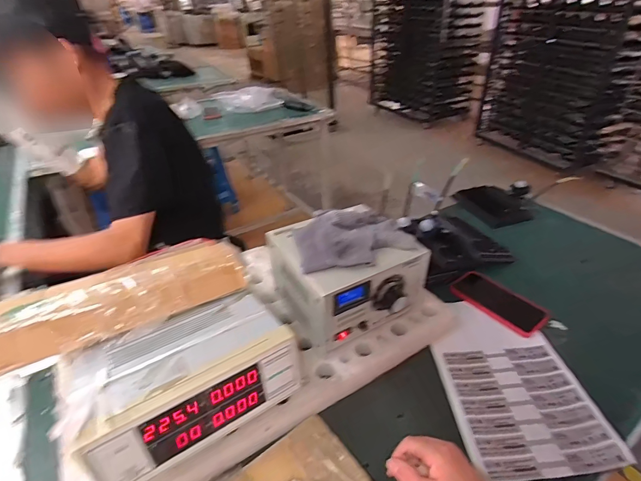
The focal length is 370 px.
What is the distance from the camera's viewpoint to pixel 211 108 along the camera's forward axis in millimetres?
1682

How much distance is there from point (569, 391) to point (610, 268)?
1.256ft

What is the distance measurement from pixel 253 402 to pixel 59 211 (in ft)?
4.19

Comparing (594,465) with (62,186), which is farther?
(62,186)

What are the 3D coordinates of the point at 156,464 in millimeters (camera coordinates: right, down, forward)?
(-160, 220, 376)

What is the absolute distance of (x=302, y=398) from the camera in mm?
486

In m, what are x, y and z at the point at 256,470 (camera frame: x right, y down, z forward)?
(-0.074, 0.271, 0.442)

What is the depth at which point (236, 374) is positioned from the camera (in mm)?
396

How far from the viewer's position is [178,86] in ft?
7.58

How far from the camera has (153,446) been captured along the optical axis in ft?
1.21

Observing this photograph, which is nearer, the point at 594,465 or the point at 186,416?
the point at 186,416

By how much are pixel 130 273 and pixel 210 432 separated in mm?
216

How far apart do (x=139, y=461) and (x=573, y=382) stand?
22.01 inches

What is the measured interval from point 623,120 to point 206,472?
9.394 ft

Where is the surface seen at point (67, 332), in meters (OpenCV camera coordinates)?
(-0.277, 0.102, 0.432)

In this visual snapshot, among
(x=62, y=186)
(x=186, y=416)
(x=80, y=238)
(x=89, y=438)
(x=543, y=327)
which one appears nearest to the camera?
(x=89, y=438)

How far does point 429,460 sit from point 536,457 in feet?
0.54

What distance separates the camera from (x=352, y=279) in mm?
503

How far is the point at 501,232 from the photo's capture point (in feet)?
3.04

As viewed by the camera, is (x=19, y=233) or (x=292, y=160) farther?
(x=292, y=160)

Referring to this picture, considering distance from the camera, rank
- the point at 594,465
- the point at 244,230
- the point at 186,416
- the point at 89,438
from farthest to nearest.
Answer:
the point at 244,230 → the point at 594,465 → the point at 186,416 → the point at 89,438

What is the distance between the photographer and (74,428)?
336mm

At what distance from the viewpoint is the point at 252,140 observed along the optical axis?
8.884ft
